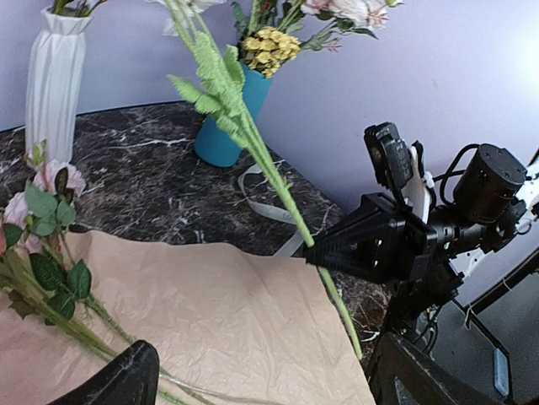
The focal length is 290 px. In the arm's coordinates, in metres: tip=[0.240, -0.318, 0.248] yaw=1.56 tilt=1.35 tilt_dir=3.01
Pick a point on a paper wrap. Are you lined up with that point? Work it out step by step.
Paper wrap: pixel (244, 325)
Going straight down, the gripper lands: below the image
Offset right in the image ≈ 0.088 m
Offset up in the image ≈ 0.140 m
Image right, in the arm's axes = (cos(yaw), sin(yaw)) = (cos(1.56), sin(1.56)) = (0.011, 1.000)
Image up, in the arm's axes = (-sin(yaw), cos(yaw)) = (-1.000, 0.011)
Move = offset right * image right + offset up * image up = 0.088 * (0.011, 1.000) + 0.140 * (-1.000, 0.011) = (-0.139, 0.090) m
Goal = tip + move = (0.240, -0.318) + (-0.139, 0.090) = (0.101, -0.228) m
Distance to move = sqrt((-0.139)^2 + 0.090^2) = 0.166 m
Lined up (within 0.02 m)? 0.166 >= 0.02, so no
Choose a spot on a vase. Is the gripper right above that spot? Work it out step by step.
Vase: pixel (59, 48)
Going straight down, the gripper lands: below the image
Offset right in the image ≈ -0.257 m
Offset up in the image ≈ 0.271 m
Image right, in the arm's axes = (cos(yaw), sin(yaw)) = (cos(1.56), sin(1.56)) = (0.011, 1.000)
Image up, in the arm's axes = (-sin(yaw), cos(yaw)) = (-1.000, 0.011)
Move = offset right * image right + offset up * image up = -0.257 * (0.011, 1.000) + 0.271 * (-1.000, 0.011) = (-0.274, -0.254) m
Goal = tip + move = (0.240, -0.318) + (-0.274, -0.254) = (-0.034, -0.572) m
Distance to move = sqrt((-0.274)^2 + (-0.254)^2) = 0.374 m
Lined up (within 0.02 m)? 0.374 >= 0.02, so no
